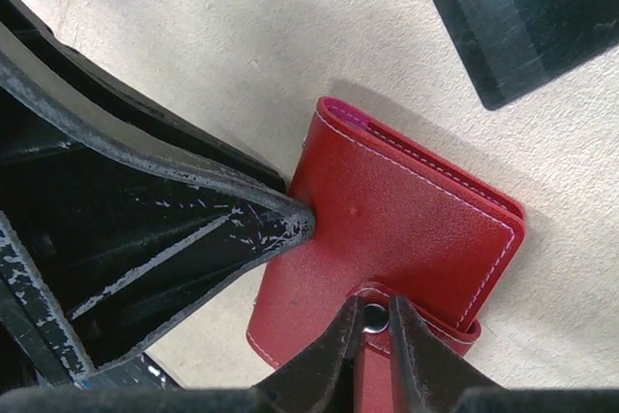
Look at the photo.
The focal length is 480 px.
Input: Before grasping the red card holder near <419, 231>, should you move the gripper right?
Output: Yes.
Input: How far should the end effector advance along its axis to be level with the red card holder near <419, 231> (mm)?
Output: Approximately 15 mm.
